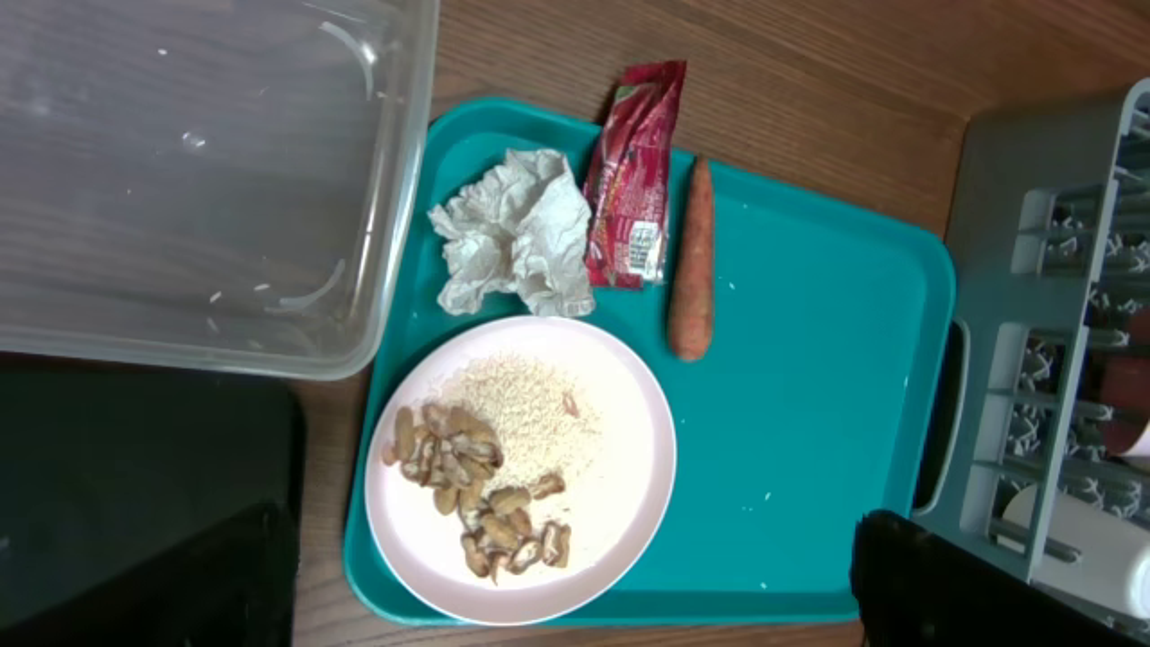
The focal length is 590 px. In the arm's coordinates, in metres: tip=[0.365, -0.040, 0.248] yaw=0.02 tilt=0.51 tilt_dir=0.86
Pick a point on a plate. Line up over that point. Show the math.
Plate: pixel (568, 344)
Going straight down, the gripper lands at: (419, 348)
Offset right in the image ≈ 0.085 m
Offset up in the image ≈ 0.001 m
Image right, in the arm's axes = (cos(yaw), sin(yaw)) = (cos(0.02), sin(0.02)) = (1.000, 0.020)
Image up, in the arm's axes = (-sin(yaw), cos(yaw)) = (-0.020, 1.000)
Move = offset right * image right + offset up * image up = 0.085 * (1.000, 0.020) + 0.001 * (-0.020, 1.000) = (0.085, 0.003) m
Target = tip + move = (0.365, -0.040) + (0.085, 0.003) = (0.450, -0.037) m
Distance to move = sqrt(0.085^2 + 0.003^2) = 0.085 m
Lined up already (within 0.02 m)? 0.085 >= 0.02, so no
